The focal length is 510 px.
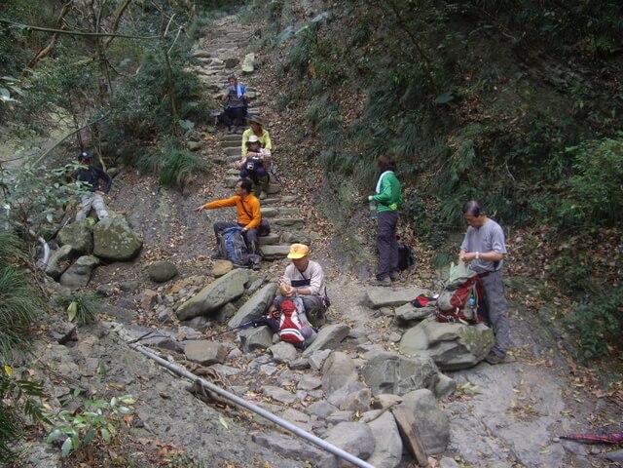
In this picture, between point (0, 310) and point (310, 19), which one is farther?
point (310, 19)

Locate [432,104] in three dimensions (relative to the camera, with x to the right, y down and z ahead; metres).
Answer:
(2.22, -2.36, 9.37)

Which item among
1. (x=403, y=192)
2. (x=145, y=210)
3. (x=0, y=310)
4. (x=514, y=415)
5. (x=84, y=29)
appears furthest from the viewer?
(x=84, y=29)

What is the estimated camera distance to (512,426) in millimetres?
5117

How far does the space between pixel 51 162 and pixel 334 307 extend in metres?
9.15

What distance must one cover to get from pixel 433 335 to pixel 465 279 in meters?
0.74

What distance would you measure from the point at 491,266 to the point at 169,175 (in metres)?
7.71

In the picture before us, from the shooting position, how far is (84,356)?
472cm

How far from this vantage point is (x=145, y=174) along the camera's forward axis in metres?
12.0

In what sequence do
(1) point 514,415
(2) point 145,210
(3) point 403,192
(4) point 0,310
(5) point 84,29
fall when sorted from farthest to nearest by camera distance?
(5) point 84,29 > (2) point 145,210 > (3) point 403,192 > (1) point 514,415 > (4) point 0,310

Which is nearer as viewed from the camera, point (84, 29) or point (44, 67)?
point (44, 67)

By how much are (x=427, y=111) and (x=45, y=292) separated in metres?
7.04

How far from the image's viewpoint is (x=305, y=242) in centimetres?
938

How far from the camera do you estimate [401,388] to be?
5.25m

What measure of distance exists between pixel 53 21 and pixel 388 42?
412 inches

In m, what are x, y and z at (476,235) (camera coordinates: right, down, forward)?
(1.87, 0.02, 5.79)

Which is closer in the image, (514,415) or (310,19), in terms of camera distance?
(514,415)

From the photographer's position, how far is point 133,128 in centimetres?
1248

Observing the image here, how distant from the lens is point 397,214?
26.6 feet

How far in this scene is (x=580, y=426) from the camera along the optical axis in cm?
516

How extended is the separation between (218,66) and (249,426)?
1456cm

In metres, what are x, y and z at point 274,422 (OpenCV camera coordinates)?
(-0.32, 1.66, 4.52)

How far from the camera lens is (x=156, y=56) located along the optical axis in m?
13.2
